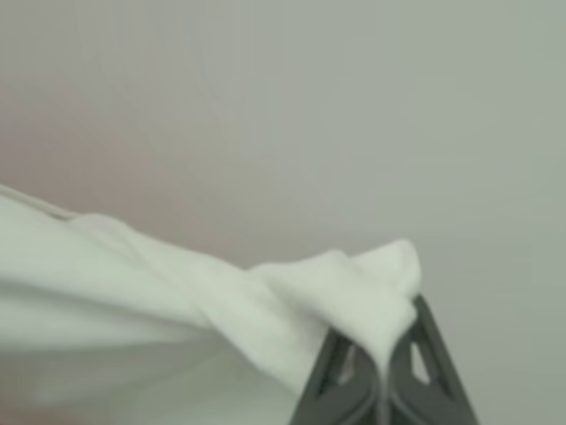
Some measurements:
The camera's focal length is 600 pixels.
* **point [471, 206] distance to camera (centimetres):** 25.8
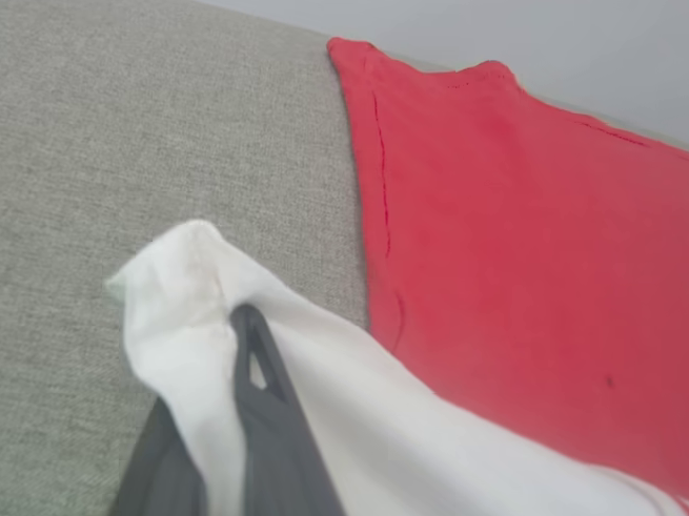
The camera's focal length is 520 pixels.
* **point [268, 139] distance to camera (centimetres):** 22.3
